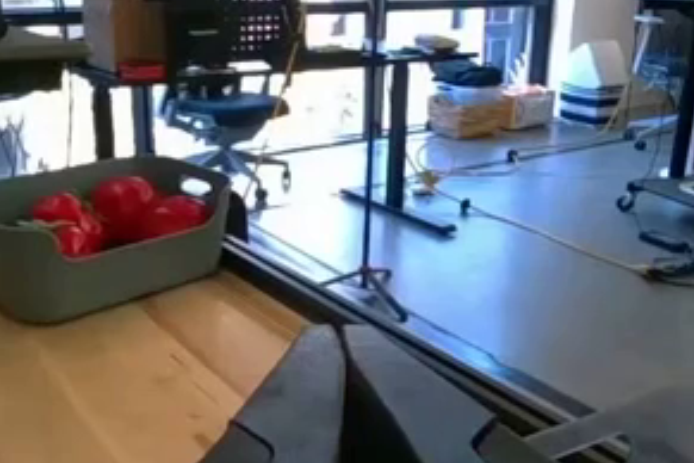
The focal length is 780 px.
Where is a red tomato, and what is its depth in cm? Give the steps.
Position in the image: (180, 211)
Endpoints: (140, 223), (205, 206)
Span in the image = sqrt((205 - 140)^2 + (223 - 206)^2) = 67 px
True span ≈ 5.3 cm
Depth = focal length * true span / span in the image = 780 * 5.3 / 67 = 61.7 cm
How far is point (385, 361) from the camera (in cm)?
9.1
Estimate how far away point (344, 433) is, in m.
0.077
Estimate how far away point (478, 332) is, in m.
2.528
